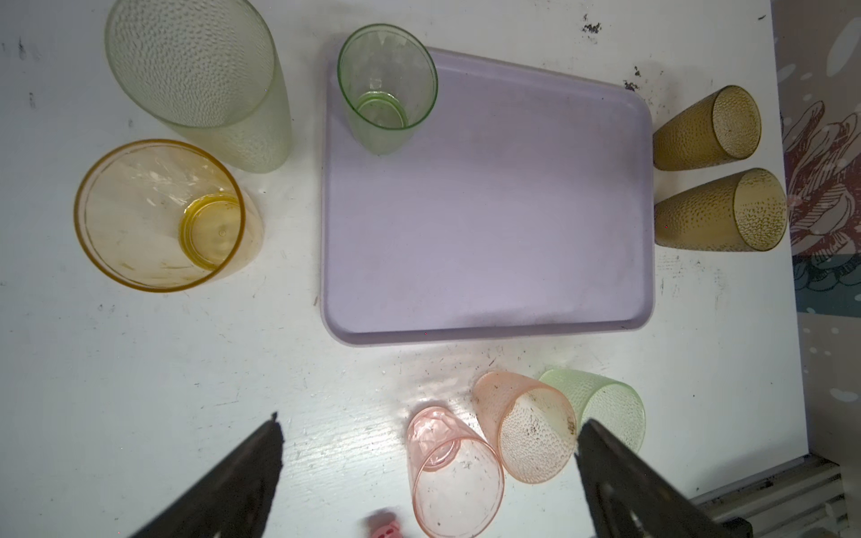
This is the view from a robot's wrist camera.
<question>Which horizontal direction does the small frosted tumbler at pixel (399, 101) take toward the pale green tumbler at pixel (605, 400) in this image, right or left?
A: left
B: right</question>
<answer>B</answer>
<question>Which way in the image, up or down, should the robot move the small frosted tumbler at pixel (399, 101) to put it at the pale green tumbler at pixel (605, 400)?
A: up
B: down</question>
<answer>B</answer>
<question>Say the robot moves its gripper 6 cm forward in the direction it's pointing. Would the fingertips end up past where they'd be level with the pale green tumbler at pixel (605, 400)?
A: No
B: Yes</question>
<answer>A</answer>
